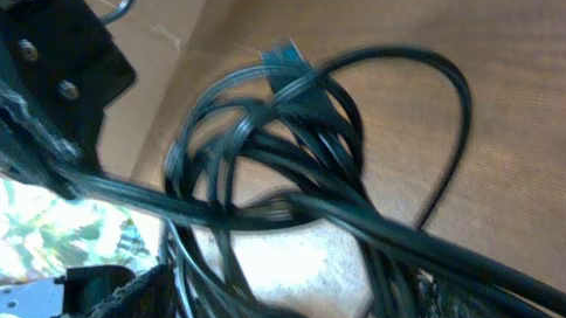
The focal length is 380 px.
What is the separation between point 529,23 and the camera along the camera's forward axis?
0.27 meters

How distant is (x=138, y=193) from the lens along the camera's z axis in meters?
0.12

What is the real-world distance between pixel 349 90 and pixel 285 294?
221mm

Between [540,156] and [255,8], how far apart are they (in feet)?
1.77

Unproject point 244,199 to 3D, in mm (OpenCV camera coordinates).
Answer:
(-49, 52, 499)

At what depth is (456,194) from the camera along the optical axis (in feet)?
0.91

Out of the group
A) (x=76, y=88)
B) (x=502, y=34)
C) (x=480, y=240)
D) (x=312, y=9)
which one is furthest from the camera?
(x=312, y=9)

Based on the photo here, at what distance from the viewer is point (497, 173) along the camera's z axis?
25.7cm

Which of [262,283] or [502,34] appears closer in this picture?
[502,34]

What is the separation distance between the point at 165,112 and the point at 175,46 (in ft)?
0.55

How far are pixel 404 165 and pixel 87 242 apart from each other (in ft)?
8.68

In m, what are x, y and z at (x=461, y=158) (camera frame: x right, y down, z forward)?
(0.136, 0.000, 0.280)

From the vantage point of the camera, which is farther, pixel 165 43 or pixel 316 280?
pixel 165 43

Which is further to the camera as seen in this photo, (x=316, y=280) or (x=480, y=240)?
(x=316, y=280)

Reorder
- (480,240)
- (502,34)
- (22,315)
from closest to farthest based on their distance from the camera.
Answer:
(480,240), (502,34), (22,315)

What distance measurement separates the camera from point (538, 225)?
0.748 ft

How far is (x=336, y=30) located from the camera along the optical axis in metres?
0.46

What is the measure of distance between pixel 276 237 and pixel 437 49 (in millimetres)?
255

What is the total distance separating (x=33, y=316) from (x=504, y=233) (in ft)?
1.24

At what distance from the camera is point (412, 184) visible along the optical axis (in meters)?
0.31

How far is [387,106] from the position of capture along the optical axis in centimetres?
35.4

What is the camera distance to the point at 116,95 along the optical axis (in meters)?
0.19

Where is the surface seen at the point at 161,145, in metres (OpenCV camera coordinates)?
(-0.252, -0.029, 0.811)
